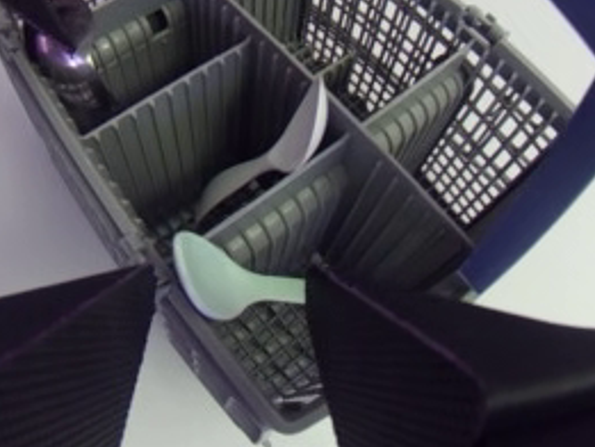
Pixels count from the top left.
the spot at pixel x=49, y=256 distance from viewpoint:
24.7 cm.
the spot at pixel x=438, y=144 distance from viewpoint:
24.0 cm.
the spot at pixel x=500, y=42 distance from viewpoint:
17.7 cm.
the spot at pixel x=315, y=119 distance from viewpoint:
14.0 cm.
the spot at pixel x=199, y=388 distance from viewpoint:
23.4 cm.
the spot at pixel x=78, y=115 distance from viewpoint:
17.6 cm.
